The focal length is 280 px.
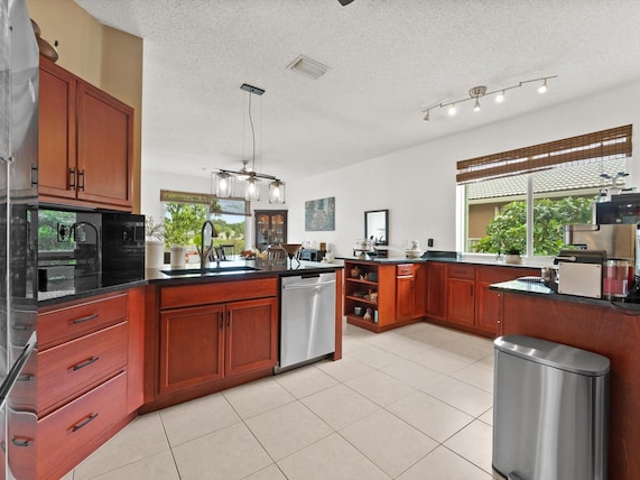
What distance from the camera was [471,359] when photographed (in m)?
2.90

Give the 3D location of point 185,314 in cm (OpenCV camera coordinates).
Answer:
(-93, 51, 191)

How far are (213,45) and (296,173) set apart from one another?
15.3ft

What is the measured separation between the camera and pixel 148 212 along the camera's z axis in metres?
6.35

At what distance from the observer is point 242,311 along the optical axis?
7.13ft

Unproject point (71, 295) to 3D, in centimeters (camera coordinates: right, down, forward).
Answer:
(-121, 27, 132)

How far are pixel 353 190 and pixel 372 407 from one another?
4.72m

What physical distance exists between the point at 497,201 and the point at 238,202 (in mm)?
5937

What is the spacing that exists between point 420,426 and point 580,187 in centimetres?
342

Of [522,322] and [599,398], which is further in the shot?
[522,322]

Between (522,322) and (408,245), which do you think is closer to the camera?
(522,322)

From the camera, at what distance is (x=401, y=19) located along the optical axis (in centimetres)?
205

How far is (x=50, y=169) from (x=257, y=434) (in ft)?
6.37

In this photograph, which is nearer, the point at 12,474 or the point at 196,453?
the point at 12,474

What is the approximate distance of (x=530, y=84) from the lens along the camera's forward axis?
296 centimetres

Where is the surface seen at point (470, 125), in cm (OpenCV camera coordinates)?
(208, -160, 403)

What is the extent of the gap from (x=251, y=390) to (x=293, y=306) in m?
0.72

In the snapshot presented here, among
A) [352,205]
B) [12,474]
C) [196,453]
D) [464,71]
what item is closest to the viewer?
[12,474]

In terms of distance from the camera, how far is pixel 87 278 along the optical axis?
1.73m

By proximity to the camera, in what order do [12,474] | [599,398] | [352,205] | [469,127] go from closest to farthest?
1. [12,474]
2. [599,398]
3. [469,127]
4. [352,205]

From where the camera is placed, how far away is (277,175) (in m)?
7.13

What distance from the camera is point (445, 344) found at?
130 inches

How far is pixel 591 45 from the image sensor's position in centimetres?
236
